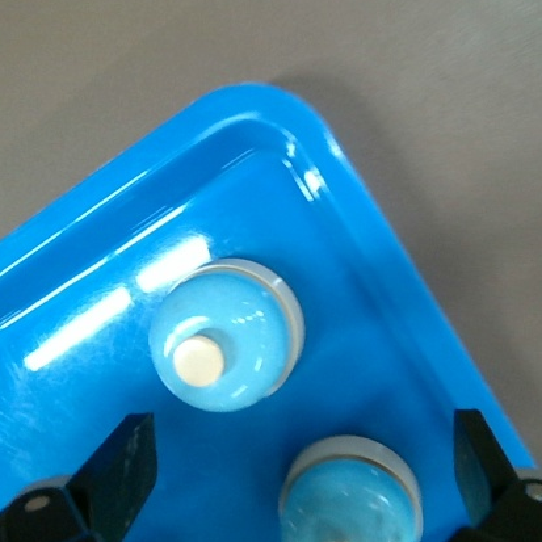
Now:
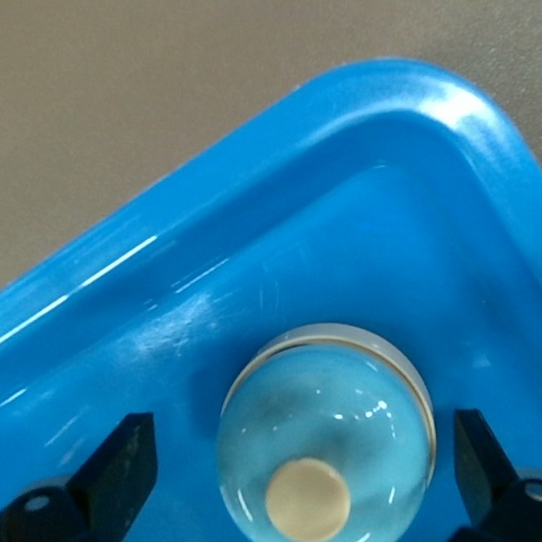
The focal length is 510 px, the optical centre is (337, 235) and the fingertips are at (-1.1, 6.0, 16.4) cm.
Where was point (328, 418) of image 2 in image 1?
[219, 317]
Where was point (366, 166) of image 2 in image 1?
[249, 153]
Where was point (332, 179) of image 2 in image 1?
[228, 160]
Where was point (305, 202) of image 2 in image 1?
[213, 176]
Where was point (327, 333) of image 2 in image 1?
[233, 264]
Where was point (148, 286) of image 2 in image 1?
[114, 228]
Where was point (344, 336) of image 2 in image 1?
[243, 268]
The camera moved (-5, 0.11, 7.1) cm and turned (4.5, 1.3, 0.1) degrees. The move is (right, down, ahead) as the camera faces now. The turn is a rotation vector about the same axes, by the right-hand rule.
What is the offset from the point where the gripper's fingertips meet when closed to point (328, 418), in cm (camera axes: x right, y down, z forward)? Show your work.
Same point in image 1: (219, 317)
Lens distortion: small
Without the rotation = (219, 317) rotated by (-4.5, -1.3, -0.1) degrees = (205, 360)
Disparity in x = 205 - 328 = -123 px
Pixels from centre = 205 - 337 = -132 px
Depth = (focal length × move right - pixels from centre × move ahead) / disparity = (510 × (-5) - (-132) × 7.1) / (-123) = (-2550 - (-937.2)) / (-123) = -1612.8 / (-123) = 13.1 cm
Right of the camera = (x - centre x) × depth / focal length = (328 - 337) × 13.1 / 510 = -0.2 cm
Down from the camera = (y - centre y) × depth / focal length = (418 - 235) × 13.1 / 510 = 4.7 cm
Offset = (right, down, depth) - fingertips = (-0.2, 4.7, 13.1) - (-1.1, 6.0, 16.4) = (0.9, -1.3, -3.3) cm
Would closing now pinch that exact spot? maybe
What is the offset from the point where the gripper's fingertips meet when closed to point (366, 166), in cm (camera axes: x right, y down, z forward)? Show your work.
Same point in image 1: (249, 153)
Lens distortion: small
Without the rotation = (249, 153) rotated by (-4.5, -1.3, -0.1) degrees = (238, 194)
Disparity in x = 238 - 366 = -128 px
Pixels from centre = 238 - 337 = -99 px
Depth = (focal length × move right - pixels from centre × move ahead) / disparity = (510 × (-5) - (-99) × 7.1) / (-128) = (-2550 - (-702.9)) / (-128) = -1847.1 / (-128) = 14.4 cm
Right of the camera = (x - centre x) × depth / focal length = (366 - 337) × 14.4 / 510 = 0.8 cm
Down from the camera = (y - centre y) × depth / focal length = (166 - 235) × 14.4 / 510 = -1.9 cm
Offset = (right, down, depth) - fingertips = (0.8, -1.9, 14.4) - (-1.1, 6.0, 16.4) = (1.9, -7.9, -2.0) cm
Would closing now pinch that exact spot? no
